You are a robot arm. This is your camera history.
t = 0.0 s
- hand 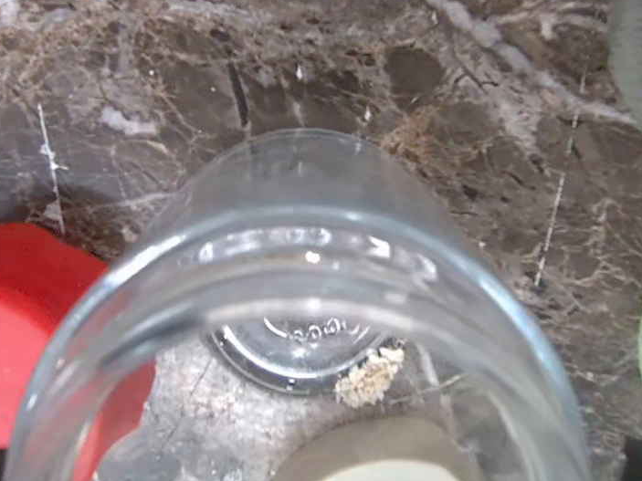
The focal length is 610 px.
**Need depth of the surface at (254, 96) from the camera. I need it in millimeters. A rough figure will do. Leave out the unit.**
168

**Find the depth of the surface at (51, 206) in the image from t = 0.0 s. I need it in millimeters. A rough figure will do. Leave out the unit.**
175

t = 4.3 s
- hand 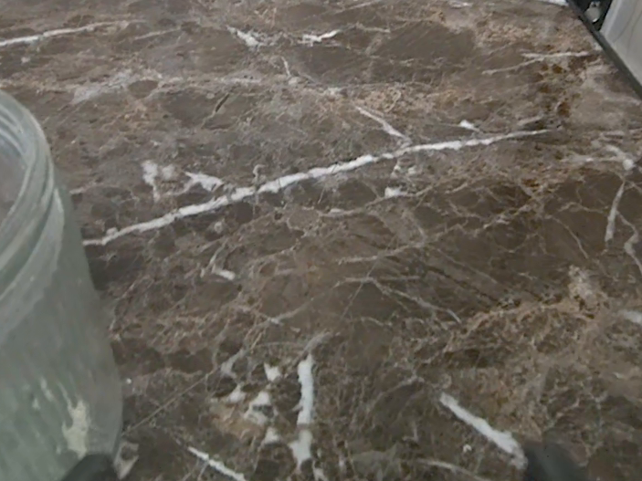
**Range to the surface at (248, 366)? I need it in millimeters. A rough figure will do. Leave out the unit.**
257

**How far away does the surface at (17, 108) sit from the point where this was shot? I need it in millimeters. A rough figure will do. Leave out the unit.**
140

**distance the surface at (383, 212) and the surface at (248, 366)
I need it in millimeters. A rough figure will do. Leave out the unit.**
100

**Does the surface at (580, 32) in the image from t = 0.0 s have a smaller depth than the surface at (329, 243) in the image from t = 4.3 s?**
Yes.

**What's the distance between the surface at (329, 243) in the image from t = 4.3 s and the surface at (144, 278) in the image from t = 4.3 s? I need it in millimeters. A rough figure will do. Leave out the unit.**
85

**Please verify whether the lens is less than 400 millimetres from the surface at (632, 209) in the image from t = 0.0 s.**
Yes.

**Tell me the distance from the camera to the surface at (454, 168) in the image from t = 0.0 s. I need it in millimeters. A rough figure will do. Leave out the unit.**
174

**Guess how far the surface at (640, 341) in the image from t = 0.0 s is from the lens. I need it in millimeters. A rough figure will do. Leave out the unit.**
188

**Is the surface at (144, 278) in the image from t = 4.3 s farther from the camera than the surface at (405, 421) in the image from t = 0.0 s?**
Yes.

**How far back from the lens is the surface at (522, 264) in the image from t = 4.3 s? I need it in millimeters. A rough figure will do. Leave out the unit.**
295

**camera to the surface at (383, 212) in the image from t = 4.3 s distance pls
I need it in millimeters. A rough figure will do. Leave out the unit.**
309

